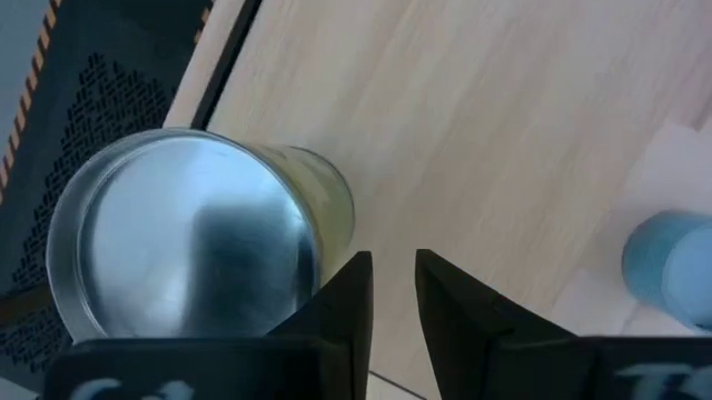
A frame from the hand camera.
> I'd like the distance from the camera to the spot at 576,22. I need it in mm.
208
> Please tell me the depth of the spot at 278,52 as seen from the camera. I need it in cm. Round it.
22
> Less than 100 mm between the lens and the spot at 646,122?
Nope.
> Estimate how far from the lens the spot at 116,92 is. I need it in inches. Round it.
28
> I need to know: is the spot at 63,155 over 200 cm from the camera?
Nope.
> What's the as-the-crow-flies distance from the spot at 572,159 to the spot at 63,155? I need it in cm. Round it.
89
